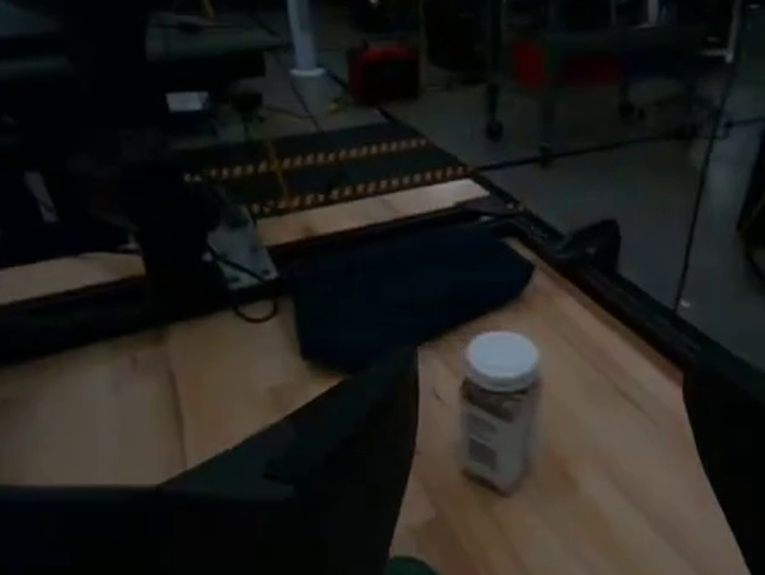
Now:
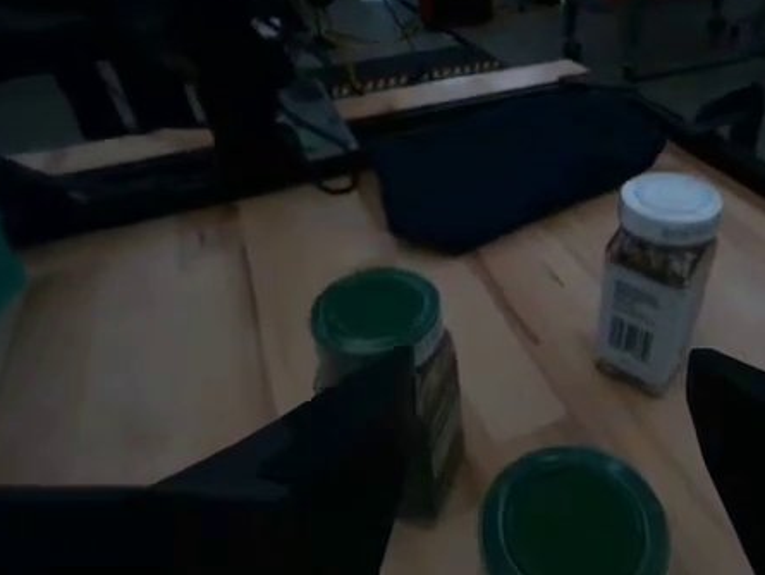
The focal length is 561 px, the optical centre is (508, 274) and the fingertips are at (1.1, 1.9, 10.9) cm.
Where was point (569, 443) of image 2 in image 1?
[436, 538]
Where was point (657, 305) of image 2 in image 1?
[496, 432]
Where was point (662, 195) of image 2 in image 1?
[494, 354]
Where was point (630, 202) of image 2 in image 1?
[471, 359]
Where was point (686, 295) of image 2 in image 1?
[516, 425]
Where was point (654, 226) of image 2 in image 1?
[486, 379]
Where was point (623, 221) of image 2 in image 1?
[468, 372]
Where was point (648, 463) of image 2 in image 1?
[496, 554]
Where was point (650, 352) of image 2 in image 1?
[497, 464]
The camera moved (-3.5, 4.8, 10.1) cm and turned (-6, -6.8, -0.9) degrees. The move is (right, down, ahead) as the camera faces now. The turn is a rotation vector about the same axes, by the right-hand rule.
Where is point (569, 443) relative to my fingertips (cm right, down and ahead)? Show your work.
Same point in image 1: (436, 538)
Lens distortion: small
With the camera's turn undone = (436, 538) rotated by (6, 6.8, 0.9) degrees = (501, 467)
Disparity in x = 501 - 569 = -68 px
Pixels from centre = 501 - 508 = -7 px
Depth = (focal length * move right - pixels from centre * move ahead) / disparity = (561 * (-3.5) - (-7) * 10.1) / (-68) = (-1963.5 - (-70.7)) / (-68) = -1892.8 / (-68) = 27.8 cm
Right of the camera = (x - centre x) * depth / focal length = (569 - 508) * 27.8 / 561 = 3.0 cm
Down from the camera = (y - centre y) * depth / focal length = (443 - 274) * 27.8 / 561 = 8.4 cm
From the fingertips = (right, down, depth) - fingertips = (3.0, 8.4, 27.8) - (1.1, 1.9, 10.9) = (1.9, 6.5, 16.9) cm
Is that point where the fingertips would close? no
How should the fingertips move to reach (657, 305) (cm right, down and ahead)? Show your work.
Same point in image 1: (496, 432)
Lens distortion: small
With the camera's turn undone = (496, 432) rotated by (6, 6.8, 0.9) degrees = (560, 371)
Disparity in x = 560 - 657 = -97 px
Pixels from centre = 560 - 508 = 52 px
Depth = (focal length * move right - pixels from centre * move ahead) / disparity = (561 * (-3.5) - 52 * 10.1) / (-97) = (-1963.5 - 525.2) / (-97) = -2488.7 / (-97) = 25.7 cm
Right of the camera = (x - centre x) * depth / focal length = (657 - 508) * 25.7 / 561 = 6.8 cm
Down from the camera = (y - centre y) * depth / focal length = (305 - 274) * 25.7 / 561 = 1.4 cm
From the fingertips = (right, down, depth) - fingertips = (6.8, 1.4, 25.7) - (1.1, 1.9, 10.9) = (5.7, -0.5, 14.8) cm
Is that point where the fingertips would close? no
